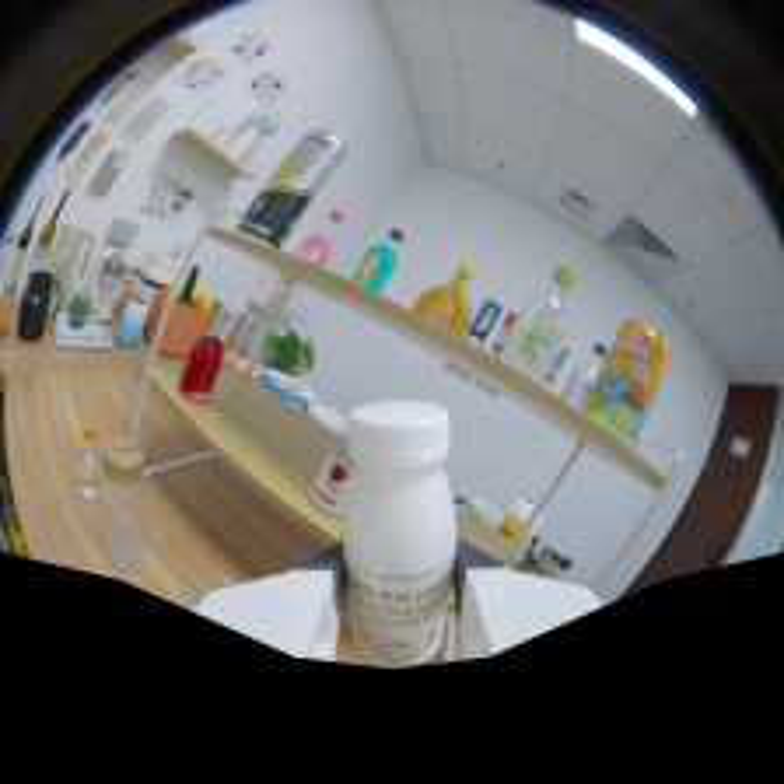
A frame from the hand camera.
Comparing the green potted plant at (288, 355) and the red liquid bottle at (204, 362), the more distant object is the green potted plant.
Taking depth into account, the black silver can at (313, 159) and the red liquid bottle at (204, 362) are 227mm apart.
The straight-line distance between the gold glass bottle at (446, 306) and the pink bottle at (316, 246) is 179mm.
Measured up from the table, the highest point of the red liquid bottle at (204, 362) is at 228mm.
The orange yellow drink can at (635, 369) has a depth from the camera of 170mm.
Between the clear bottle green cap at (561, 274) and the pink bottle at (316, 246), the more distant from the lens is the pink bottle.
